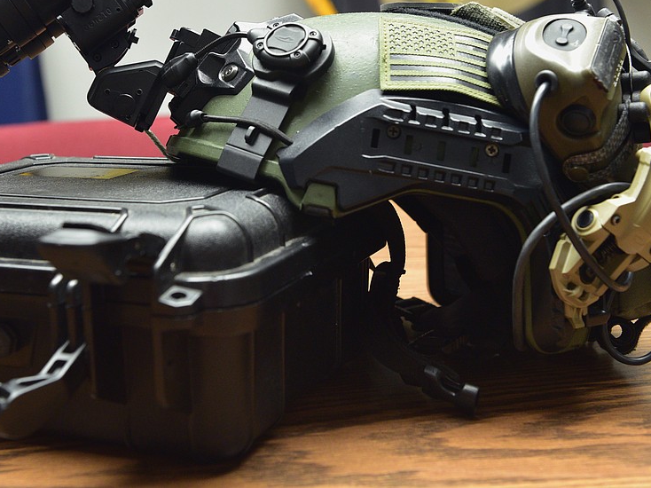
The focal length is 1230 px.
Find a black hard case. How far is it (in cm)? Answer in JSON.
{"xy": [78, 302], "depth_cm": 54.5}
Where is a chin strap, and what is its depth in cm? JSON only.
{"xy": [394, 331], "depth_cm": 63.9}
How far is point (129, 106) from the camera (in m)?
0.68
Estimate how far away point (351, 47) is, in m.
0.62
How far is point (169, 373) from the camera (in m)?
0.55
